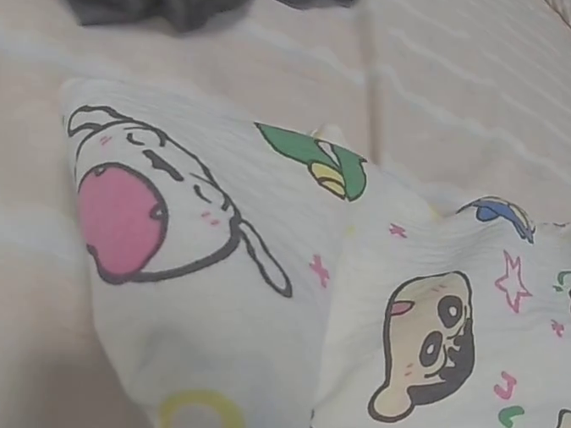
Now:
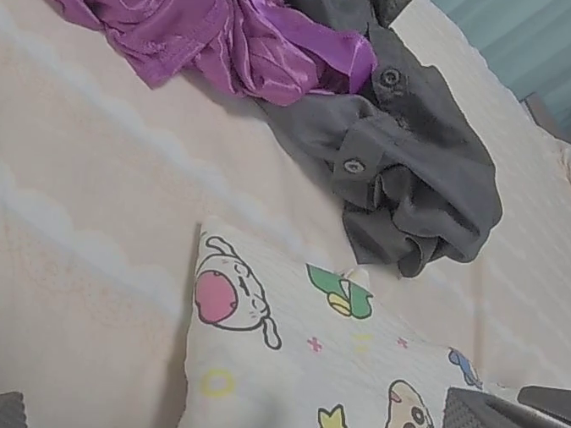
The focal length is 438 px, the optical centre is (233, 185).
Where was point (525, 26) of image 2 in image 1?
out of view
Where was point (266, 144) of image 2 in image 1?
out of view
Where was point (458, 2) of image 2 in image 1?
out of view
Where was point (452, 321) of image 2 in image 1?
[311, 93]
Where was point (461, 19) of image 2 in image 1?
out of view
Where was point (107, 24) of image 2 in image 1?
out of view
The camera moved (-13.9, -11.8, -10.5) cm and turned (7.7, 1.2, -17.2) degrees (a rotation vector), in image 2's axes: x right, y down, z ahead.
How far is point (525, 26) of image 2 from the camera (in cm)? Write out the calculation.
Match in image 1: out of view, so can't triangulate
Estimated depth ≈ 137.4 cm
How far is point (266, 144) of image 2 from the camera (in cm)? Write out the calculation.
Match in image 1: out of view, so can't triangulate
Estimated depth ≈ 29.0 cm
